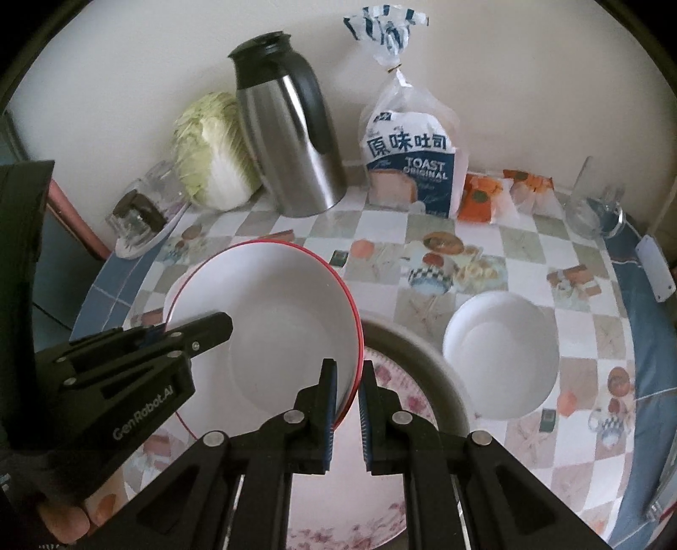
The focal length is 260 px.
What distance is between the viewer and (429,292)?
0.912 feet

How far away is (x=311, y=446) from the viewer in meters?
0.071

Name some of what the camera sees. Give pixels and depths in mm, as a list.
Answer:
- white round ceramic bowl (503, 351): 206 mm
- floral plate (397, 380): 188 mm
- red-rimmed bowl (271, 321): 172 mm

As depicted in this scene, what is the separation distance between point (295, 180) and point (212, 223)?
0.199m

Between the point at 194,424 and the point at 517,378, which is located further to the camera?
the point at 517,378

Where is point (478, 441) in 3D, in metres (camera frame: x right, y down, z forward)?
(0.042, 0.044, 0.064)

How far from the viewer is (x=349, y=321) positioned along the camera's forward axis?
0.121 metres

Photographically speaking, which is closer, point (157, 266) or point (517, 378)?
point (517, 378)

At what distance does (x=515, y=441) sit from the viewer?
7.12 inches

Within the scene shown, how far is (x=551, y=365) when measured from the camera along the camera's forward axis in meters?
0.167

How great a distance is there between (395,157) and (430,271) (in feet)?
0.467

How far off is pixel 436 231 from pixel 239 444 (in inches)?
12.77

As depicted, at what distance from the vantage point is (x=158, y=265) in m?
0.396

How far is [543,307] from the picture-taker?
23.9 centimetres

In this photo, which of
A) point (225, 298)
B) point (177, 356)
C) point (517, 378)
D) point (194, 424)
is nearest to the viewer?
point (177, 356)

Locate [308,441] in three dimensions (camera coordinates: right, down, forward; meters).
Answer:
(-0.011, 0.046, 0.074)

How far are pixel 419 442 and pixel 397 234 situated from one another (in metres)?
0.293

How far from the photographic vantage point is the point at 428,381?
18.2cm
